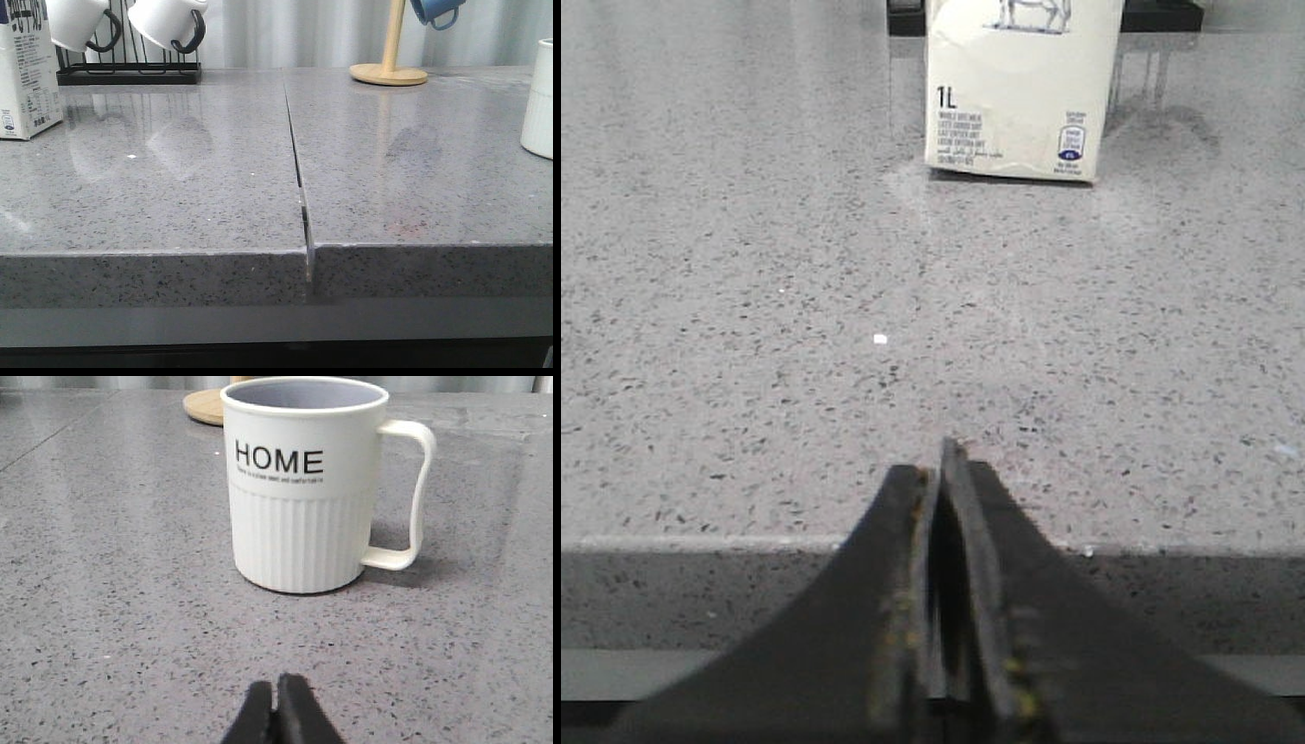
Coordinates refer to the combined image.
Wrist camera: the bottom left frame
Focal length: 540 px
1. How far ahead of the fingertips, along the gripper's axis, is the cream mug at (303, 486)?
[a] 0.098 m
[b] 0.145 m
b
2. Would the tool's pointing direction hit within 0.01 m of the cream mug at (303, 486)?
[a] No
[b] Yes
a
